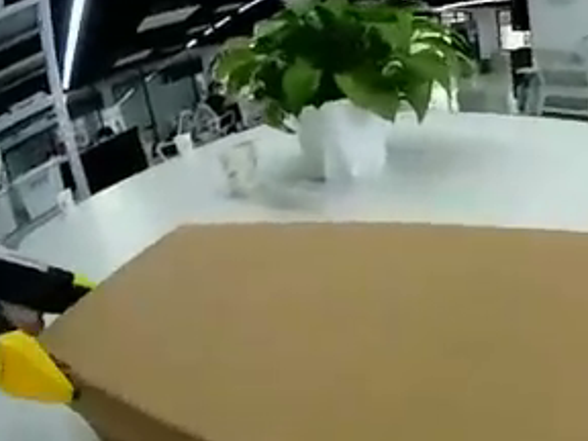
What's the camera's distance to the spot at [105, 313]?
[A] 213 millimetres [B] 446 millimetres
A
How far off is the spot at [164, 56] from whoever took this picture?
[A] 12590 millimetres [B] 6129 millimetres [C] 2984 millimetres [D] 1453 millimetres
B
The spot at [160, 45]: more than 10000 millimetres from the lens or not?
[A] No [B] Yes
A
